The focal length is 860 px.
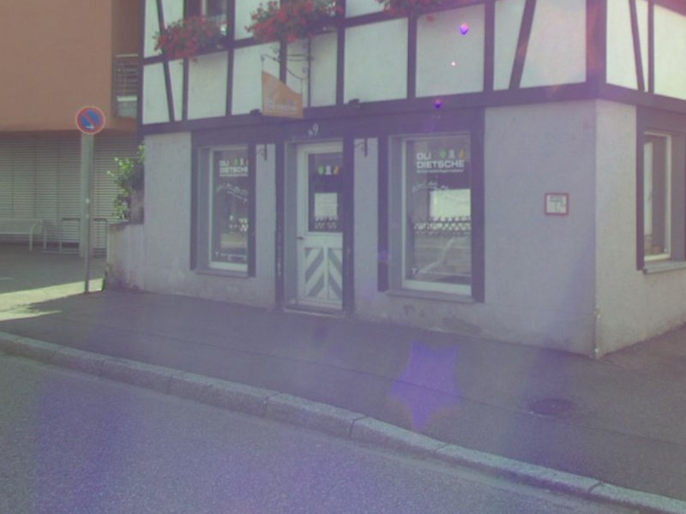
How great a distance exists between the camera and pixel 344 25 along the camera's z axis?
377 inches

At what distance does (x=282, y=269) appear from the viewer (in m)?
10.6

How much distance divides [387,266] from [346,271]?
569mm

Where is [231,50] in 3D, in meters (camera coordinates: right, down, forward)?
(-1.44, -2.62, 11.05)

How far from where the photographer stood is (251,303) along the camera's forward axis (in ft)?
36.5

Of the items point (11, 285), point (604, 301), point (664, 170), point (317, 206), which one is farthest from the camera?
point (11, 285)

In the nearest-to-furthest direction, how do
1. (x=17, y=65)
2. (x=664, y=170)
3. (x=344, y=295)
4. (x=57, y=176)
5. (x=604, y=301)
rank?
(x=604, y=301), (x=664, y=170), (x=344, y=295), (x=17, y=65), (x=57, y=176)

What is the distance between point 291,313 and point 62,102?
1222 centimetres

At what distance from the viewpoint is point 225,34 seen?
11469 millimetres

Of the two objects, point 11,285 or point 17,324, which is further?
point 11,285

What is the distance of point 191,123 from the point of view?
11.8 m

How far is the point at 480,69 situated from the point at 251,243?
4100 mm

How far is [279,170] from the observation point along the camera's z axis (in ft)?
35.2

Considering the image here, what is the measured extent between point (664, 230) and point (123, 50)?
48.1ft

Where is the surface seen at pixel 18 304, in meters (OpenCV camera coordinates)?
(-4.65, 0.64, 12.75)

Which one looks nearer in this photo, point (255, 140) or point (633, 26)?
point (633, 26)

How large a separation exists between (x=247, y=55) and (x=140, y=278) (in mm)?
3969

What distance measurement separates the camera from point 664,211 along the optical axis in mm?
9161

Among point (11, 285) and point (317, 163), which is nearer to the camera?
point (317, 163)

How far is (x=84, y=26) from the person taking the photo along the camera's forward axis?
65.4 feet

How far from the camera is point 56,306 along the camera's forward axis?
12373mm

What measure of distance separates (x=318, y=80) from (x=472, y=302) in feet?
10.6

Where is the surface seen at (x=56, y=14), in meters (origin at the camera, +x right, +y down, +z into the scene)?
(-6.74, -5.57, 20.22)
